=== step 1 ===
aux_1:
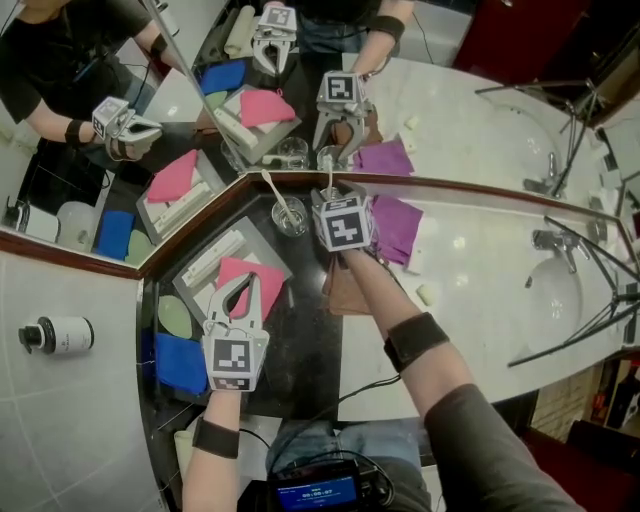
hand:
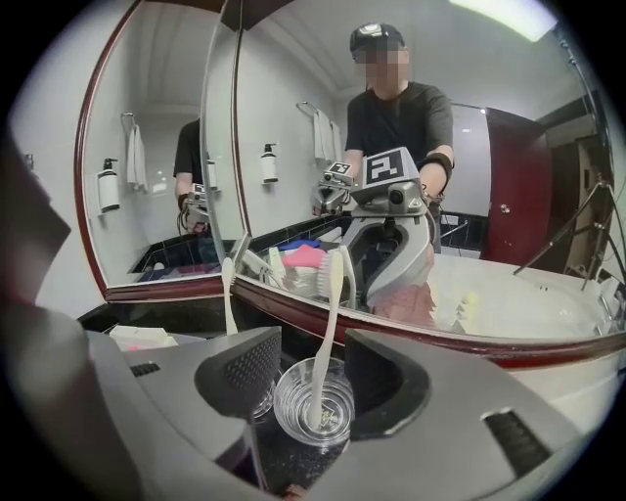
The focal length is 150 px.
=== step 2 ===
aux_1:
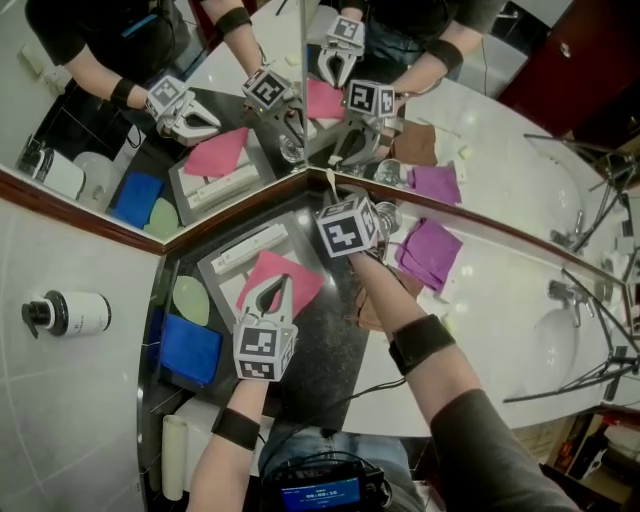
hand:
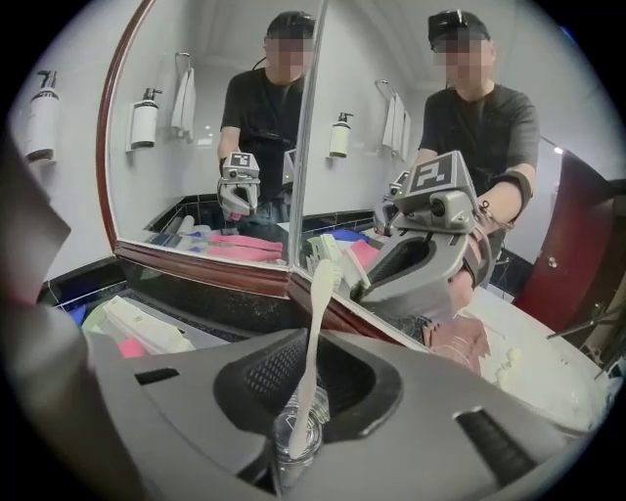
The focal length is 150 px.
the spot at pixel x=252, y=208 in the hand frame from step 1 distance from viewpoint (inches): 22.2
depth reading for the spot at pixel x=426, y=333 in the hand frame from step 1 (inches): 3.6
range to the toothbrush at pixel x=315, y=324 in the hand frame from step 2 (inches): 4.1
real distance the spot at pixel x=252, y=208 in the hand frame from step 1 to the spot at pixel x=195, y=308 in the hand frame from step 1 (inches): 17.7
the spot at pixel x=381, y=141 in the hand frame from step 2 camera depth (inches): 27.6
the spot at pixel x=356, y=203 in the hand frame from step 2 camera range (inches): 30.8
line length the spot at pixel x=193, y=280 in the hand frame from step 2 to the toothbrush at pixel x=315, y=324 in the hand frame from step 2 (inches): 6.8
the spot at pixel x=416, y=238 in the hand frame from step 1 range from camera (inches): 5.1
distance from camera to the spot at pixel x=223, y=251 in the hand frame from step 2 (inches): 12.7
